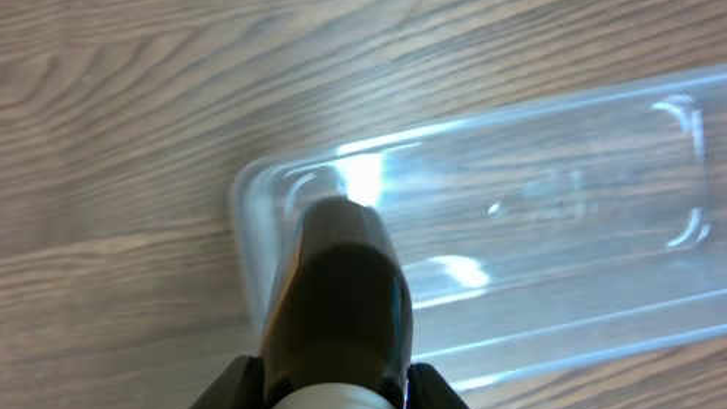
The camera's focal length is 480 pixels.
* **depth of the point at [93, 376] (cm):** 31.5
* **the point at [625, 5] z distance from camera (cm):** 33.0
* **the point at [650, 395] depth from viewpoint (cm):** 36.3
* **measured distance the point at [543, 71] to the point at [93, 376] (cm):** 37.2
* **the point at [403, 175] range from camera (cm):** 32.5
